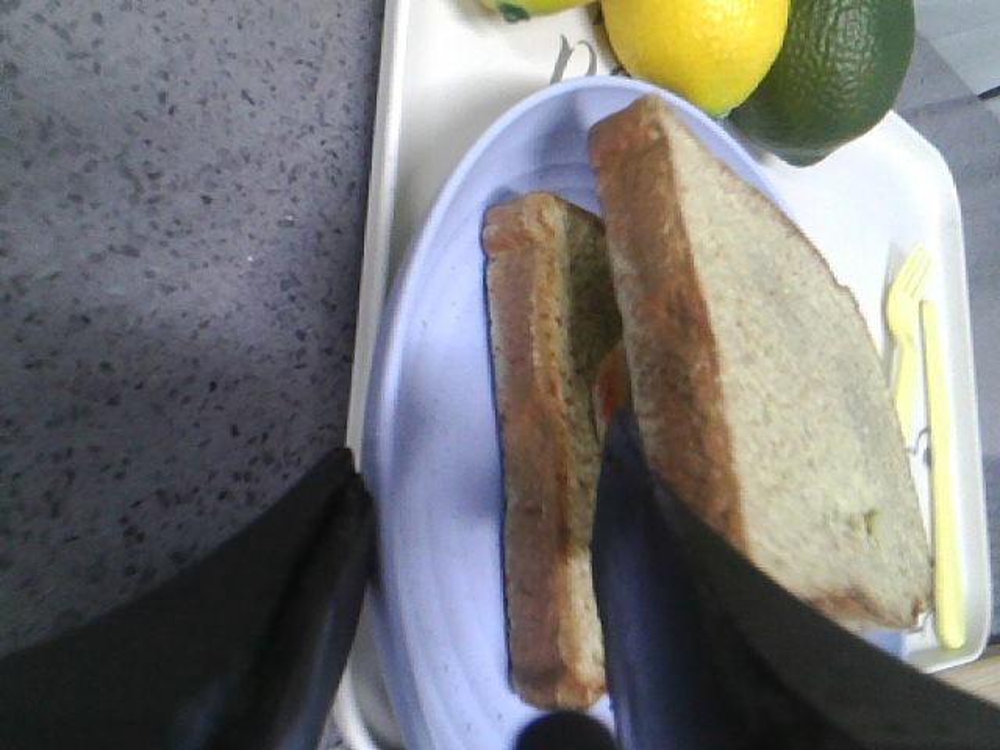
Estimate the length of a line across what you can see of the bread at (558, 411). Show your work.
True size: about 11.1 cm
Opposite edges: (545, 195), (578, 708)
Size in the image = sqrt((578 - 545)^2 + (708 - 195)^2) = 514 px
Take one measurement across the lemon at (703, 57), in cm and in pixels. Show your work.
True size: about 4.9 cm
Opposite edges: (617, 57), (774, 57)
Size in the image = 774 - 617 = 157 px
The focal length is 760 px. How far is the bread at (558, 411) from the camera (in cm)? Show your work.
Depth = focal length * true size / size in the image = 760 * 11.1 / 514 = 16.4 cm
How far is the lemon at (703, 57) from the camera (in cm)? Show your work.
Depth = focal length * true size / size in the image = 760 * 4.9 / 157 = 23.7 cm
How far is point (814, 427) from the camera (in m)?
0.182
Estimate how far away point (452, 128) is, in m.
0.215
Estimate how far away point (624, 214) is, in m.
0.163
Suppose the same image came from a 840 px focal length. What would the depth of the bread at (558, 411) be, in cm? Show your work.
Depth = focal length * true size / size in the image = 840 * 11.1 / 514 = 18.1 cm
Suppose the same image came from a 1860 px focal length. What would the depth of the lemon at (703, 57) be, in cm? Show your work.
Depth = focal length * true size / size in the image = 1860 * 4.9 / 157 = 58.1 cm
